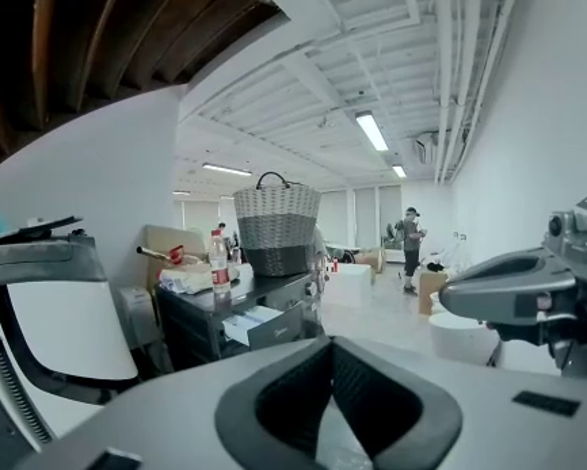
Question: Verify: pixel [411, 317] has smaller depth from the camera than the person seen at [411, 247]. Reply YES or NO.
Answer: YES

